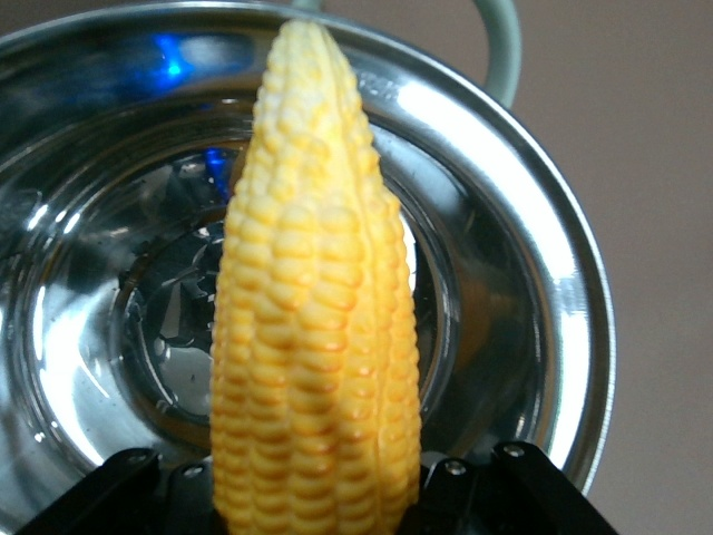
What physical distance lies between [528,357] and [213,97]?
148 mm

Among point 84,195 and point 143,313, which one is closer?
point 84,195

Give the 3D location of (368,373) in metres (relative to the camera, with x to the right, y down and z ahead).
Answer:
(0.002, 0.021, 0.088)

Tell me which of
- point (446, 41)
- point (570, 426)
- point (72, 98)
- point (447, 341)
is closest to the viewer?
point (72, 98)

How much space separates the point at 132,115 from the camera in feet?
0.466

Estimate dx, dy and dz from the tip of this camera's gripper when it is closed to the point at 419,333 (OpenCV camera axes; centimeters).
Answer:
(3.7, -3.1, 2.5)

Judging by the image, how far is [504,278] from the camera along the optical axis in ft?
0.544

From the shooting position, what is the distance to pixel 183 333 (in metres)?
0.205

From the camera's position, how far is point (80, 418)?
0.185 meters

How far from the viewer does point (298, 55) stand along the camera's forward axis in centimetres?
9.2

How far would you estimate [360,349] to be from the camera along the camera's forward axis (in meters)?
0.087

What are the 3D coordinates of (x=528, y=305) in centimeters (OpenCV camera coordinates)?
(6.4, 1.4, 16.3)

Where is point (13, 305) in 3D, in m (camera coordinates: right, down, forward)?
(-0.134, 0.014, 0.166)

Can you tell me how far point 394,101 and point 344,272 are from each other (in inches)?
3.00

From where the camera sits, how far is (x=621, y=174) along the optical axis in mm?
292

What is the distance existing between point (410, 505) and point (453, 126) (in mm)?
110

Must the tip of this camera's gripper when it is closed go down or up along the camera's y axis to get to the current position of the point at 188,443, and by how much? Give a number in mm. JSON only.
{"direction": "down", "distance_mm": 22}

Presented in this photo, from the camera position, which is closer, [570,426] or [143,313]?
[570,426]

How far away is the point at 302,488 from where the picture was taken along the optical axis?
0.086m

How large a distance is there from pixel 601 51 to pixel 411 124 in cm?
20.5

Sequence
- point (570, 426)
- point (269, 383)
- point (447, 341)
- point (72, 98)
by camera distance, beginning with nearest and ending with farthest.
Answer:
point (269, 383) → point (72, 98) → point (570, 426) → point (447, 341)

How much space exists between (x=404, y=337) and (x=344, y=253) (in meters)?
0.026

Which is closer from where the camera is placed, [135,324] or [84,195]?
[84,195]

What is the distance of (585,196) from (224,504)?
0.285 metres

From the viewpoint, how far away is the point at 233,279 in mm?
88

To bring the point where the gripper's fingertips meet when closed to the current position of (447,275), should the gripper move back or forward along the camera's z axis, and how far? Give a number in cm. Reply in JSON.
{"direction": "forward", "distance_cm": 2.1}

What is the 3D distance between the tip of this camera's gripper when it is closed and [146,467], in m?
0.071
